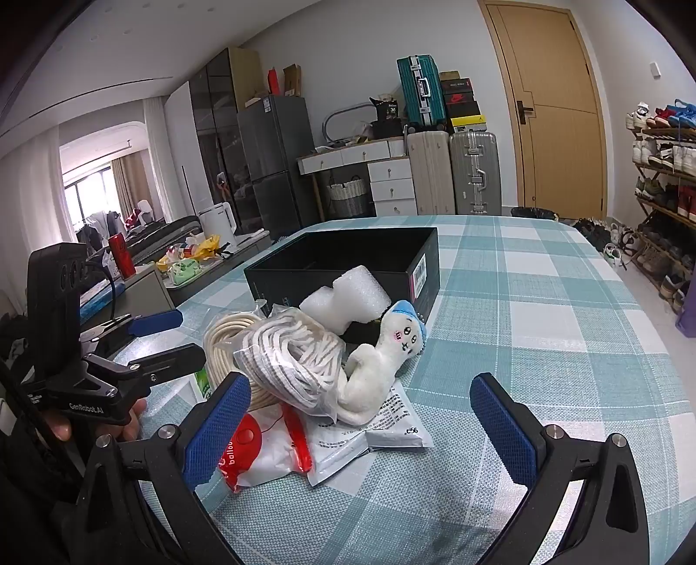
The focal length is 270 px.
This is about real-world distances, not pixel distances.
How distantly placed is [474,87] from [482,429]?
8.109ft

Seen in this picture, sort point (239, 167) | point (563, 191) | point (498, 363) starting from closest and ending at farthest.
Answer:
point (498, 363) < point (563, 191) < point (239, 167)

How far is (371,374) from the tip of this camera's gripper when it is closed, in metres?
0.031

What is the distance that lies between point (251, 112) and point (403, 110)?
4.591 feet

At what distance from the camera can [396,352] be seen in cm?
17.0

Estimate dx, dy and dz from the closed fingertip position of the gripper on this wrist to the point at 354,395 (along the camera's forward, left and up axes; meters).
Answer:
(0.022, 0.005, -0.019)

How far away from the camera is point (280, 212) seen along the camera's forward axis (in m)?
2.381

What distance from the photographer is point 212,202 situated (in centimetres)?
269.8

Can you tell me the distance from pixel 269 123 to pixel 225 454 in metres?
2.547

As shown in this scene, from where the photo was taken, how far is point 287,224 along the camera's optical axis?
7.960ft

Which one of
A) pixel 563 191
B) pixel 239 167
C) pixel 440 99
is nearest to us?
pixel 440 99

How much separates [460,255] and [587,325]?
0.220 m

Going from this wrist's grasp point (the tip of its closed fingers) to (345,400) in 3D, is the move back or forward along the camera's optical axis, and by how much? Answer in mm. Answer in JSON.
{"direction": "forward", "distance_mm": 21}

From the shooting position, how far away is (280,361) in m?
0.126

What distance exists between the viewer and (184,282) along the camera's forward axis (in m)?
0.833

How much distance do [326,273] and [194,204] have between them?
11.831ft

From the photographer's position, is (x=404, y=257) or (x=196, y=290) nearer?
(x=404, y=257)

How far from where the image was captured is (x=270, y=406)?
0.532 feet

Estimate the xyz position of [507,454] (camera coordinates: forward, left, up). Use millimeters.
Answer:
(68, -49, -51)

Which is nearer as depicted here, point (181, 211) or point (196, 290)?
point (196, 290)

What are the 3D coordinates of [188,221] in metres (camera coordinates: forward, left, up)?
(1.708, 1.356, 0.622)

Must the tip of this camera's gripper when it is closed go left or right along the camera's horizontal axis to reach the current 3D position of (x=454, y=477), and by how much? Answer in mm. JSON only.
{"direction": "right", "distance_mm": 51}

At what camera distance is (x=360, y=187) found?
6.828 ft

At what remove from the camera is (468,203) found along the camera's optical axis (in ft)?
5.633

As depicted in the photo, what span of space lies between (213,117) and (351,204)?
1.969m

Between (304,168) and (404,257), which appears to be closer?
(404,257)

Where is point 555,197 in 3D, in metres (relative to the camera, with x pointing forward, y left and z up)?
(1.751, -1.699, 0.903)
